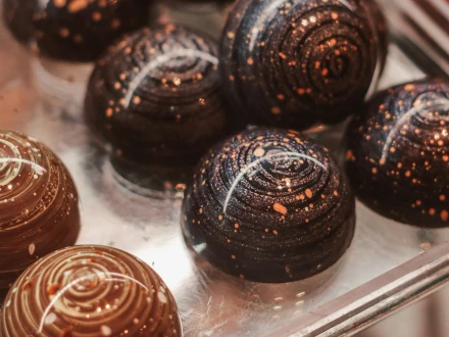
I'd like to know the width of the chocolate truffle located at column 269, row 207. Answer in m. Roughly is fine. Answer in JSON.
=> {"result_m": 0.03}
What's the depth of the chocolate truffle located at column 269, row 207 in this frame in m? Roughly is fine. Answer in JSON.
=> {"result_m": 0.22}
